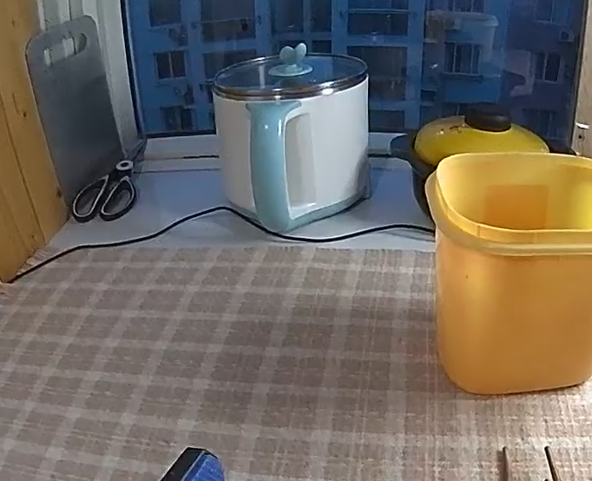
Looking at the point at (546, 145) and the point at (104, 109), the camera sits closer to the point at (546, 145).
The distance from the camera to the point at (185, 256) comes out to 54.4 cm.
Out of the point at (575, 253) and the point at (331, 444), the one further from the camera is the point at (331, 444).
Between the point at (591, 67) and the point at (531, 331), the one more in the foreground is the point at (531, 331).
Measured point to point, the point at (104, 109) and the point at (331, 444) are 58.9 cm apart.
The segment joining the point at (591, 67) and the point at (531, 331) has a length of 37.3 cm.
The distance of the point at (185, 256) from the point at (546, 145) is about 39.8 cm.
